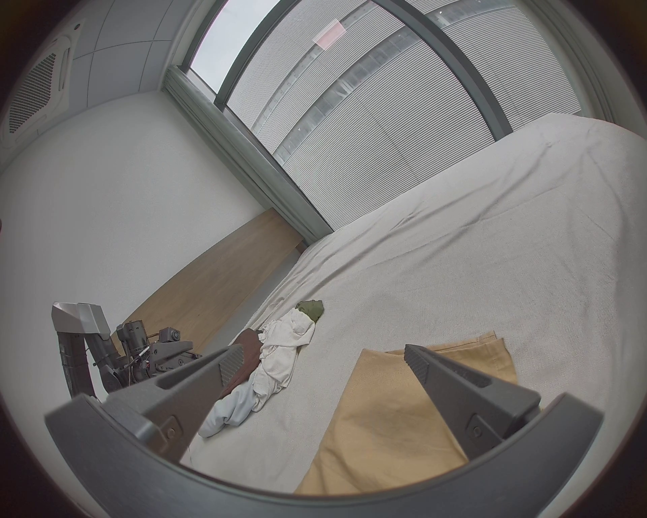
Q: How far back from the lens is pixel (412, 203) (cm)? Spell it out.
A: sixty-nine centimetres
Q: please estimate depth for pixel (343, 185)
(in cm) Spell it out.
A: one hundred nineteen centimetres
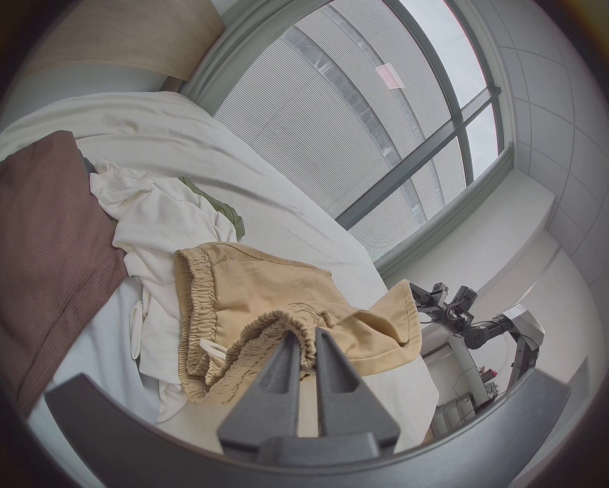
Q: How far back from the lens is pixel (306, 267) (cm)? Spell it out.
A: forty-three centimetres
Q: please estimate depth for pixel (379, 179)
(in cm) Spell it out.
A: one hundred thirty-four centimetres
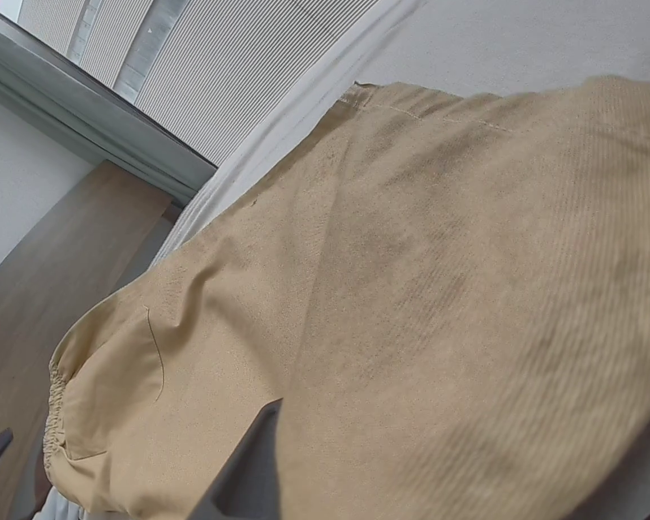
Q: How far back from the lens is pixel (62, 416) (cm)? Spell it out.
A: twenty-five centimetres
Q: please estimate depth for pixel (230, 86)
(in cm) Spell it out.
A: ninety-nine centimetres
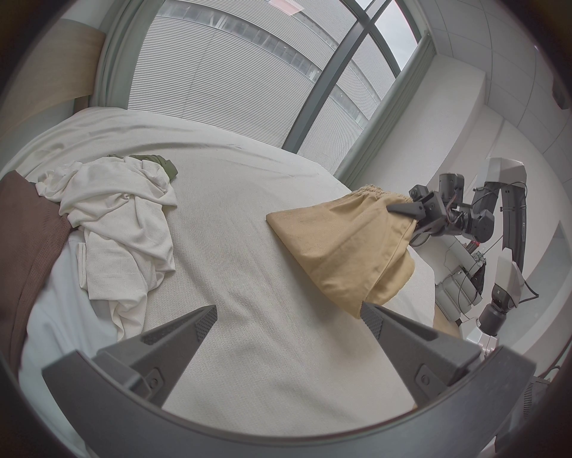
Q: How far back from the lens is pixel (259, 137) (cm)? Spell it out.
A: one hundred nineteen centimetres
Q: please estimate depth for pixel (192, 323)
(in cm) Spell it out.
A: seven centimetres
